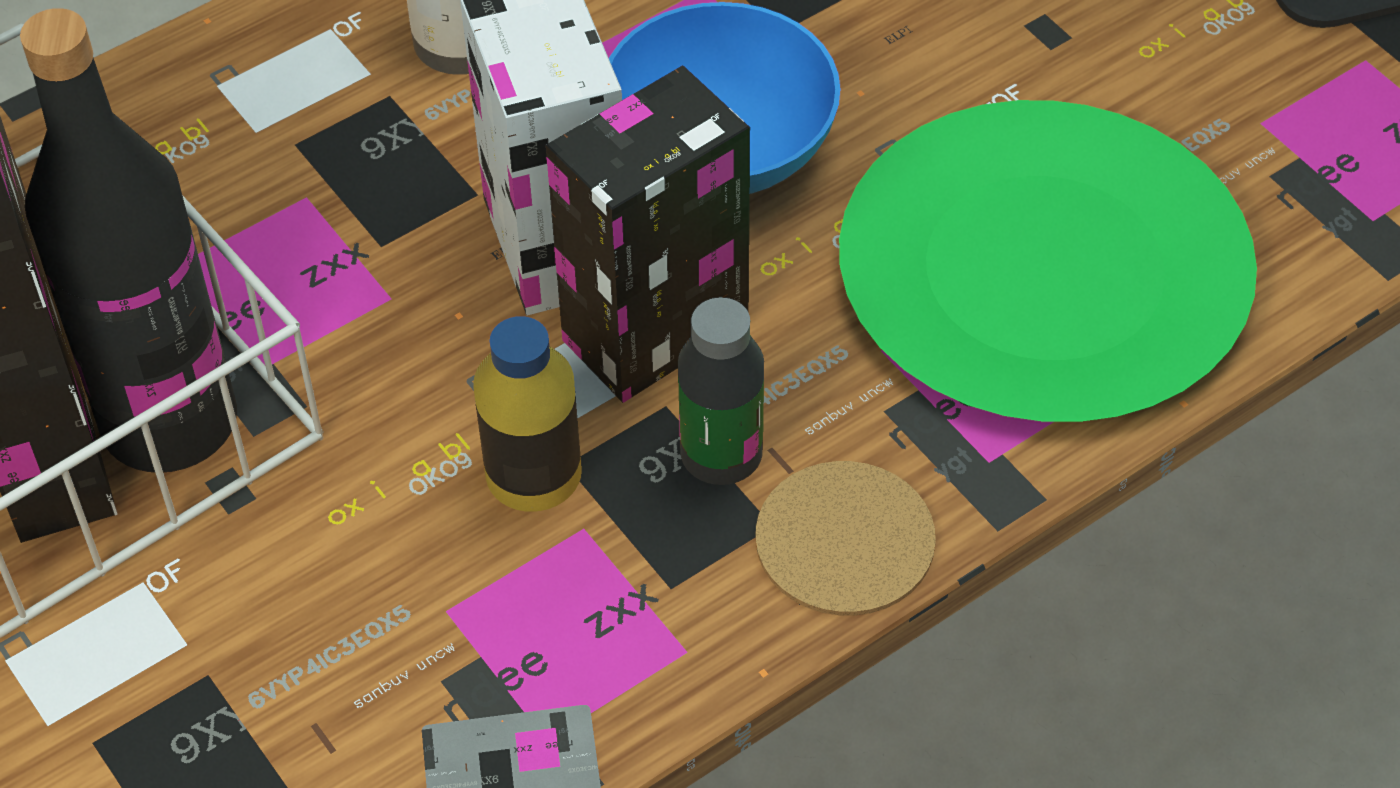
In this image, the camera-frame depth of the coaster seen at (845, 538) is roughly 1.4m.
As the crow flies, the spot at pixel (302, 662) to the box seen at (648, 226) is 0.3m.
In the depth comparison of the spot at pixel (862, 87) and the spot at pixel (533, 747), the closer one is the spot at pixel (533, 747).
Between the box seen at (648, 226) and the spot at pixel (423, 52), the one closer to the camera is the box seen at (648, 226).
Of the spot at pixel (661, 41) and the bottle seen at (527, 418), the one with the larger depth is the spot at pixel (661, 41).
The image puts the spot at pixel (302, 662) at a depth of 1.3m.
